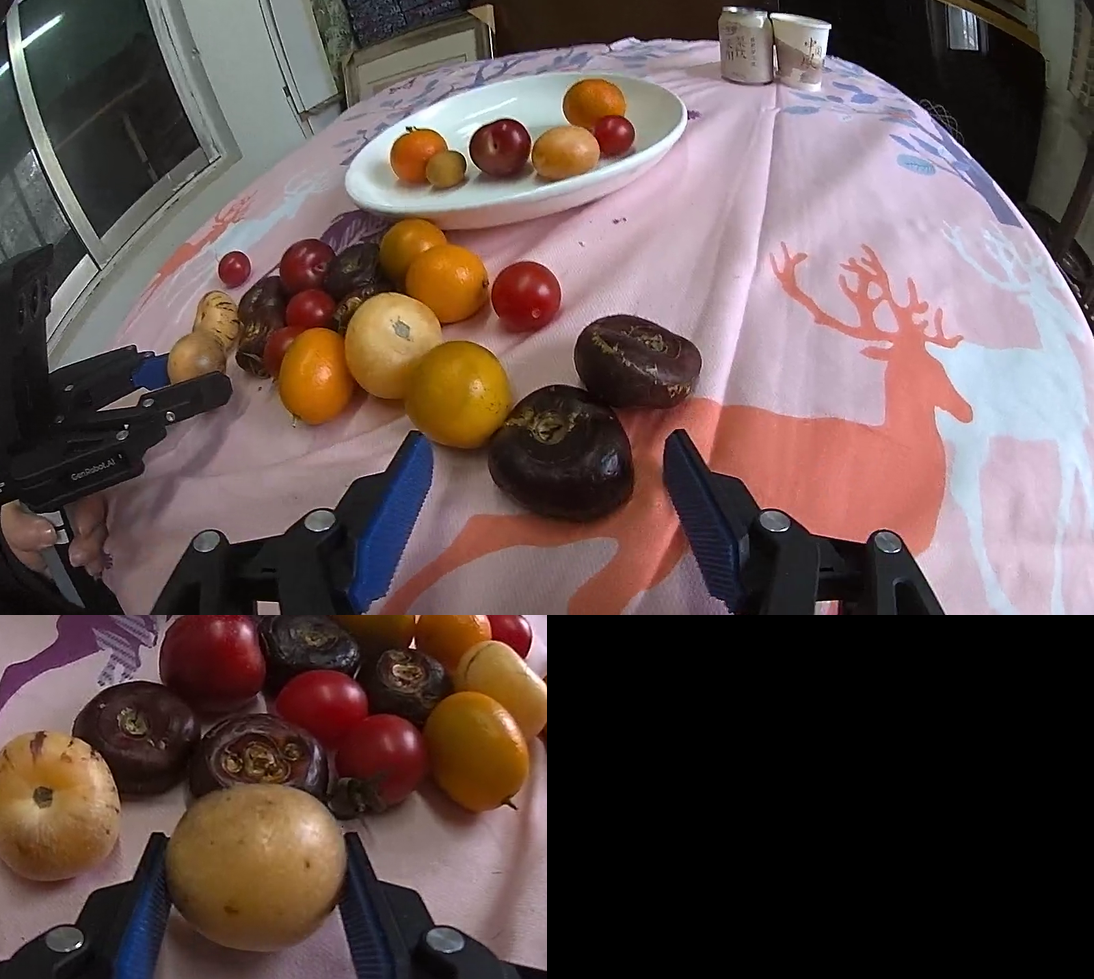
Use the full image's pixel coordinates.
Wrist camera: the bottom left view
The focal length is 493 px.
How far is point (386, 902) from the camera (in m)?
0.09
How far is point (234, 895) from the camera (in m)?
0.09
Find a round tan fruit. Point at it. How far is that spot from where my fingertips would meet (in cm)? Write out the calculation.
Where the fingertips would meet: at (251, 854), depth ≈ 13.1 cm
Round tan fruit: at (257, 880), depth ≈ 9.4 cm
Forward = object depth - fingertip depth = 9.4 - 13.1 = -3.7 cm
Right of the fingertips ≈ 0.1 cm
Down from the fingertips ≈ -0.4 cm
Distance = √(forward² + right² + down²) = √((-3.7)² + 0.1² + (-0.4)²) = 3.7 cm
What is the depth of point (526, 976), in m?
0.07
